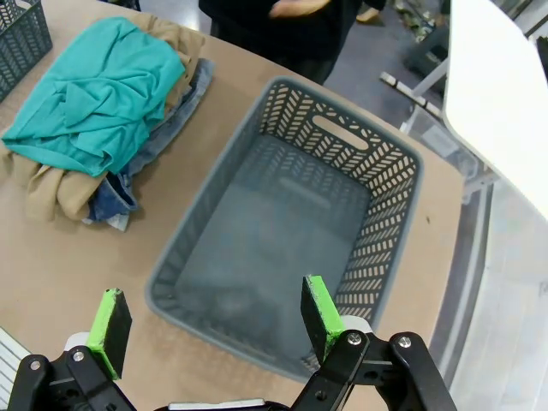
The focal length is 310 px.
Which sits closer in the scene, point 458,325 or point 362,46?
point 458,325

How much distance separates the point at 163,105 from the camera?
318 millimetres

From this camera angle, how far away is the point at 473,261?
5.043ft

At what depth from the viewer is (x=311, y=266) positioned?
0.421m

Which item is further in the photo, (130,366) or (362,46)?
(362,46)

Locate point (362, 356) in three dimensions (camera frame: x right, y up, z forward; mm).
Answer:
(28, -46, 89)

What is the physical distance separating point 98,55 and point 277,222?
0.317 m

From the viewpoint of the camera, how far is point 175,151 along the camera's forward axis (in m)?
0.429

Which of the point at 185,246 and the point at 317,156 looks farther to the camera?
the point at 317,156

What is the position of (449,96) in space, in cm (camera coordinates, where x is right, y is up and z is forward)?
(41.7, 27.4, 62.2)

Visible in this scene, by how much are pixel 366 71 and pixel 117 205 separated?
1853 mm

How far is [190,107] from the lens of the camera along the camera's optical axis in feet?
1.400

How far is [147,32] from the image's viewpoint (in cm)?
32.6

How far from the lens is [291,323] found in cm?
39.4

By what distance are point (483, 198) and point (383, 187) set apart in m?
1.759

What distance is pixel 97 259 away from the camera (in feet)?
1.196

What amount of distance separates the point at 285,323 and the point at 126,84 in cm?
34.8
